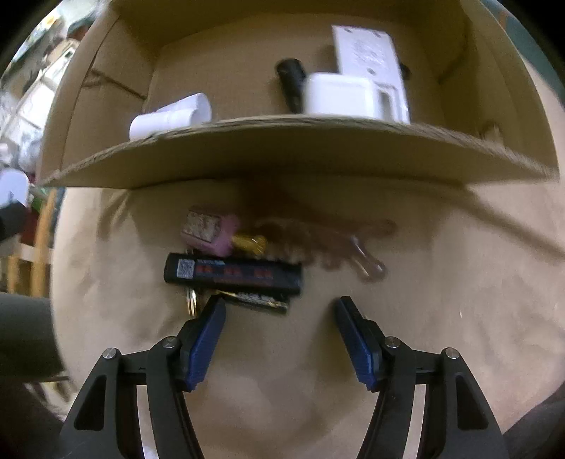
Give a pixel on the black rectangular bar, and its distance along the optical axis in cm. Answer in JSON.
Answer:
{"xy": [233, 274], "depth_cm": 11.6}

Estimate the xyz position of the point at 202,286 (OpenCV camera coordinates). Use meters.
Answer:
(-0.045, 0.024, 0.117)

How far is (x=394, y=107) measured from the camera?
107mm

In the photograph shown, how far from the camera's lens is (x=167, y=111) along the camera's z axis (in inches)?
4.35

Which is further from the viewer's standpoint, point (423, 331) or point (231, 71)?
point (231, 71)

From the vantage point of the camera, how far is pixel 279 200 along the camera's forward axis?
0.133 meters

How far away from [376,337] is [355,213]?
2.92 inches

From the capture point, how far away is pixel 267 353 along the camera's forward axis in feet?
0.384

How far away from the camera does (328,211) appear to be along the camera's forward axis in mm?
127

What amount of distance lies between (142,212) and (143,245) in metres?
0.029

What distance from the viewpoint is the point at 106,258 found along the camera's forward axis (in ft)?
0.484

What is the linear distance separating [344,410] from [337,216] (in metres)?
0.123

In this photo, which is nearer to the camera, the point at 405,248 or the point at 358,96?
the point at 358,96

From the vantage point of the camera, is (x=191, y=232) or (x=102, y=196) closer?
(x=191, y=232)

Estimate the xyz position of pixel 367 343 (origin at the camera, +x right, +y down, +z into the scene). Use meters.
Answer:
(0.035, 0.039, 0.076)

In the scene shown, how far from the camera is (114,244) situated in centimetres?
14.8

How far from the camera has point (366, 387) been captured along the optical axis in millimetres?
104

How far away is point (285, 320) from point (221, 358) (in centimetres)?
4.9
